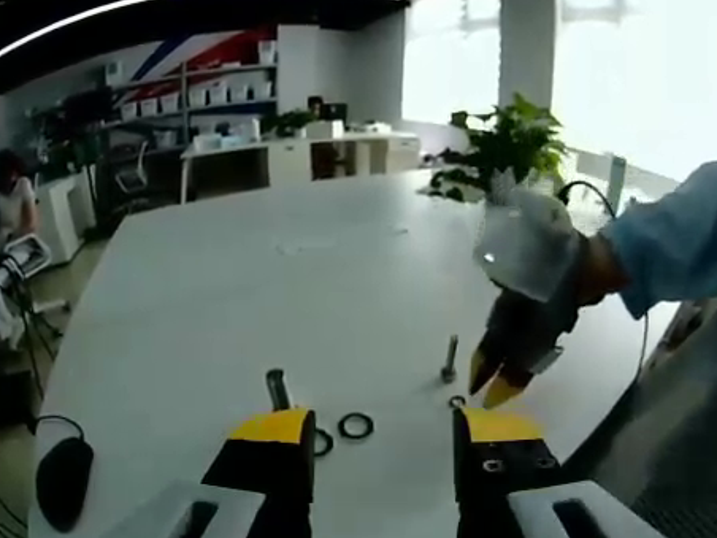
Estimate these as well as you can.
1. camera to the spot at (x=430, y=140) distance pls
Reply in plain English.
Close to 4.11 m.
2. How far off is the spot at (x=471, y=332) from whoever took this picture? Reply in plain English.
Depth: 0.43 m.
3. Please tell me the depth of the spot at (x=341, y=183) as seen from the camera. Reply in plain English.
Looks like 1.23 m.
